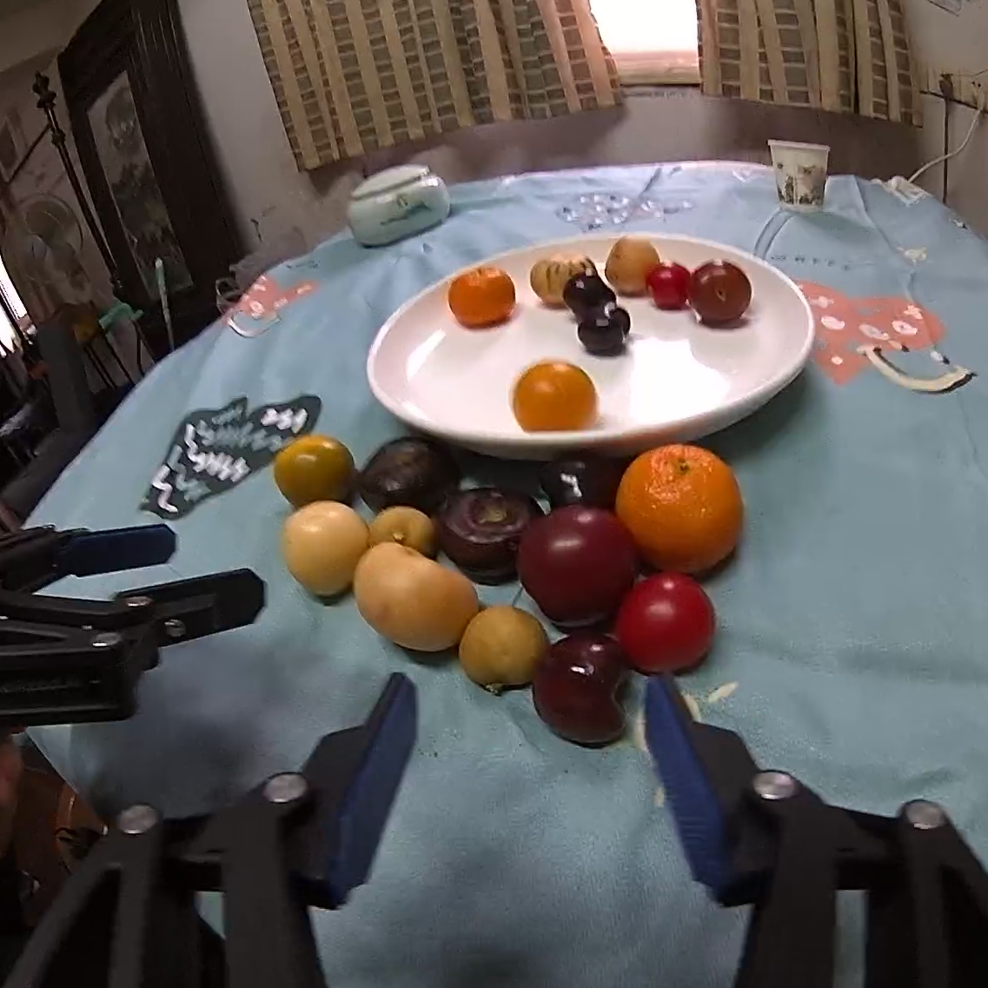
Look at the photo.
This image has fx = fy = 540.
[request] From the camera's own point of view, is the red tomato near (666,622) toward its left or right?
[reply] right
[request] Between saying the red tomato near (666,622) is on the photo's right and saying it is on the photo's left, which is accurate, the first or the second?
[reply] the first
